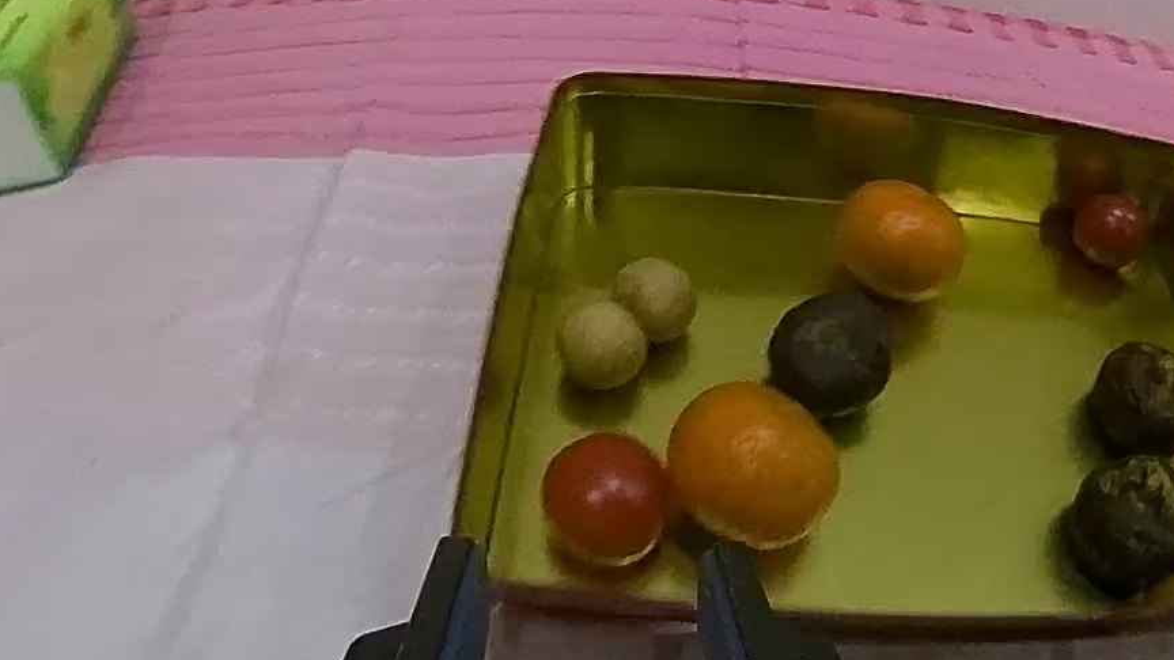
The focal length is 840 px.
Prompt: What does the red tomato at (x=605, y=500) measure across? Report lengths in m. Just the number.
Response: 0.030

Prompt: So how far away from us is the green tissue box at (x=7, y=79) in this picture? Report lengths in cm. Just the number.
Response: 27.5

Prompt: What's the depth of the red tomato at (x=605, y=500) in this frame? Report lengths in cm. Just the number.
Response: 18.9

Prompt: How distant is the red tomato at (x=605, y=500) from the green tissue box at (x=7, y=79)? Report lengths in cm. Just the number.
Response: 29.8

